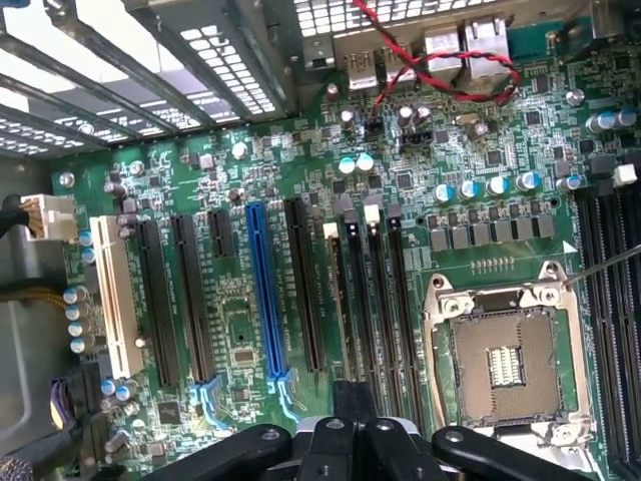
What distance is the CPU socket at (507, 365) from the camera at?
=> 0.201m.
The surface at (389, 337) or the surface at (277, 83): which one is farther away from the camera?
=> The surface at (389, 337).
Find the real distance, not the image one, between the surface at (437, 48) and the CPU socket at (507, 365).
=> 0.157m.
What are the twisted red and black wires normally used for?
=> Carrying electrical power or signals
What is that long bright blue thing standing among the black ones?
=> An expansion card slot
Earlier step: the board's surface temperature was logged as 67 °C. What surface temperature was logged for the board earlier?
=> 67 °C
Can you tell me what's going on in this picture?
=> A black gripper reaches in from the bottom edge over a green computer motherboard fitted inside a metal case.
